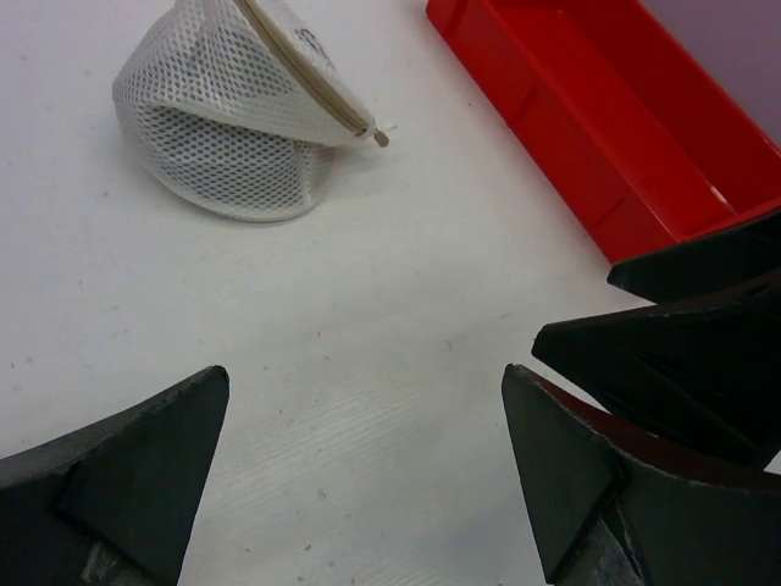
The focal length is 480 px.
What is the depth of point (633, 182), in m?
0.417
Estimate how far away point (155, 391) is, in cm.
28.1
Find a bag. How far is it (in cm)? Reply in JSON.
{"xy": [234, 104], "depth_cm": 29.4}
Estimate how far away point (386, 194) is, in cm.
41.7
